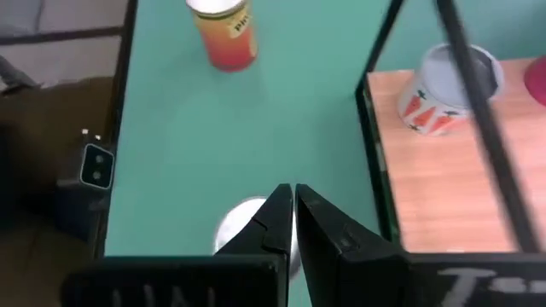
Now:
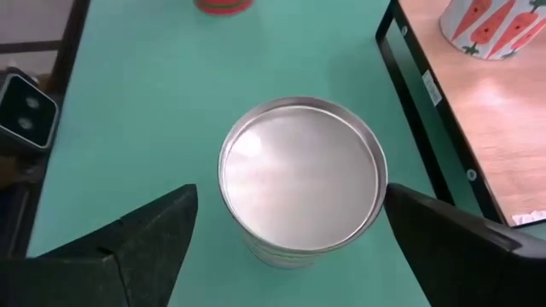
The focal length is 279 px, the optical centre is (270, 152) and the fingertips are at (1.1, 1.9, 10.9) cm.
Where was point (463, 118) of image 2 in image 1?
[397, 187]
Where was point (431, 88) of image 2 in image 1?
[380, 156]
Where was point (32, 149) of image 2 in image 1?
[101, 191]
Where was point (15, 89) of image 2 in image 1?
[90, 153]
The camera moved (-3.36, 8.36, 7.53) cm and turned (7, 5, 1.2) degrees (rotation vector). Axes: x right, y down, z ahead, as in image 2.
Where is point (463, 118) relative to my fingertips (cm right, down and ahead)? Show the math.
In image 1: (397, 187)
Lens distortion: small
Corrected for the turn = (397, 187) rotated by (-7, -5, -1.2) degrees = (372, 218)
Disparity in y = 218 - 118 = 100 px
Pixels from centre = 218 - 152 = 66 px
Depth = (focal length · move down - pixels from centre · move ahead) / disparity = (279 · 8.36 - 66 · 7.53) / 100 = (2332.44 - 496.98) / 100 = 1835.46 / 100 = 18.4 cm
Right of the camera ≈ 12.9 cm
Down from the camera ≈ -2.3 cm
From the fingertips = (right, down, depth) - fingertips = (12.9, -2.3, 18.4) - (1.1, 1.9, 10.9) = (11.8, -4.2, 7.5) cm
If I closed now, would that point be between the fingertips? no
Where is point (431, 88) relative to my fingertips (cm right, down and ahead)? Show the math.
In image 1: (380, 156)
Lens distortion: small
Corrected for the turn = (380, 156) rotated by (-7, -5, -1.2) degrees = (354, 188)
Disparity in y = 188 - 88 = 100 px
Pixels from centre = 188 - 152 = 36 px
Depth = (focal length · move down - pixels from centre · move ahead) / disparity = (279 · 8.36 - 36 · 7.53) / 100 = (2332.44 - 271.08) / 100 = 2061.36 / 100 = 20.6 cm
Right of the camera = (x - centre x) · depth / focal length = (431 - 270) · 20.6 / 279 = 11.9 cm
Down from the camera = (y - centre y) · depth / focal length = (88 - 152) · 20.6 / 279 = -4.7 cm
From the fingertips = (right, down, depth) - fingertips = (11.9, -4.7, 20.6) - (1.1, 1.9, 10.9) = (10.8, -6.6, 9.7) cm
If I closed now, would that point be between the fingertips? no
